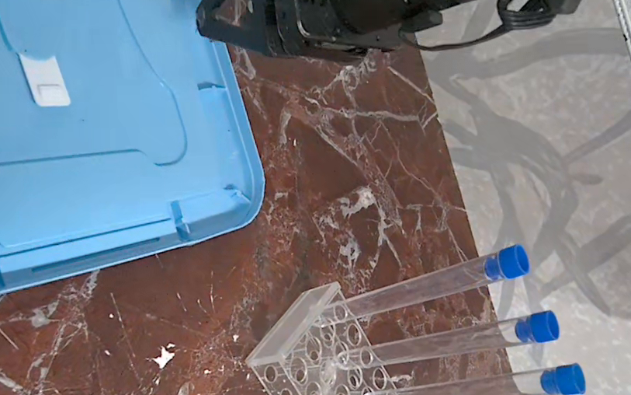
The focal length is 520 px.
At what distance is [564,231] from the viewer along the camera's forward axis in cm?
60.4

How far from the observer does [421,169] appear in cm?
55.3

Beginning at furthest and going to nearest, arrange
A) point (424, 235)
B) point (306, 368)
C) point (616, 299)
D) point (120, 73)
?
point (616, 299)
point (424, 235)
point (306, 368)
point (120, 73)

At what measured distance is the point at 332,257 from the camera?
1.377ft

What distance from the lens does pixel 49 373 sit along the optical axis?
0.817 feet

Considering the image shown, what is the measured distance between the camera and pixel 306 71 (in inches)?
18.19

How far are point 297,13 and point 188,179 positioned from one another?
129 mm

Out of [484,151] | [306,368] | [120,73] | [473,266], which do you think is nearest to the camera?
[473,266]

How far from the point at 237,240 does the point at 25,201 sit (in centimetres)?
13.4

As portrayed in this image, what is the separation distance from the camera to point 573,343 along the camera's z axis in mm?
604

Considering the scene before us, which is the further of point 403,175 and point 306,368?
point 403,175

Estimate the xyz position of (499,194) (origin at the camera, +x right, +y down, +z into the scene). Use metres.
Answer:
(0.226, 0.001, 0.651)

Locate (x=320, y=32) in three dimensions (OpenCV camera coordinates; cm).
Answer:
(0.3, -7.3, 26.5)

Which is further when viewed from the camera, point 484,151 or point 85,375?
point 484,151

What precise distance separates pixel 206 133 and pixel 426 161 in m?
0.281

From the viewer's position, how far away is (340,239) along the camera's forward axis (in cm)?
43.1

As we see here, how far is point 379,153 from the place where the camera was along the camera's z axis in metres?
0.506

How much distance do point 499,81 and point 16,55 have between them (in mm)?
523

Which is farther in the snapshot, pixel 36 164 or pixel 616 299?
pixel 616 299

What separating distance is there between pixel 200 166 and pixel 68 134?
83mm

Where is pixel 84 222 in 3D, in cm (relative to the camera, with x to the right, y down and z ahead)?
(-12.4, 1.4, 28.0)

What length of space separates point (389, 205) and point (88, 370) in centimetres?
30.7

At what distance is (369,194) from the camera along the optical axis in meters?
0.476
